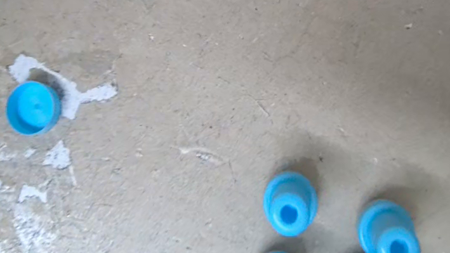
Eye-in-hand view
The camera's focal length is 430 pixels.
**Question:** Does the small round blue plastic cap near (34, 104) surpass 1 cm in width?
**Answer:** Yes

